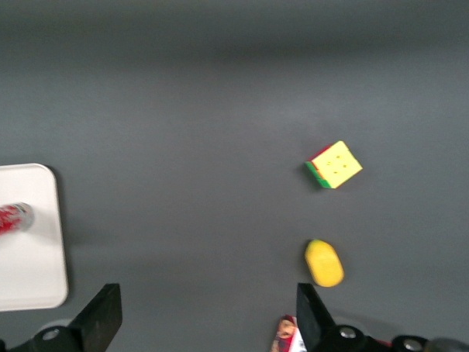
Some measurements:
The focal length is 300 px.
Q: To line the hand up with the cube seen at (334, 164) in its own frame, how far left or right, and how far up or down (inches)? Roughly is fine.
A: right by 7 inches, up by 2 inches
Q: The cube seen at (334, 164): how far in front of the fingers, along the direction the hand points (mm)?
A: 303 millimetres
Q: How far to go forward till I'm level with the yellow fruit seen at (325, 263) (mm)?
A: 287 millimetres
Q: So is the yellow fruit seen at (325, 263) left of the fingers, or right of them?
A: right
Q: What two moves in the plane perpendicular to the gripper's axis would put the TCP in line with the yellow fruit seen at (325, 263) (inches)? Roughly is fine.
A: right by 6 inches, down by 4 inches
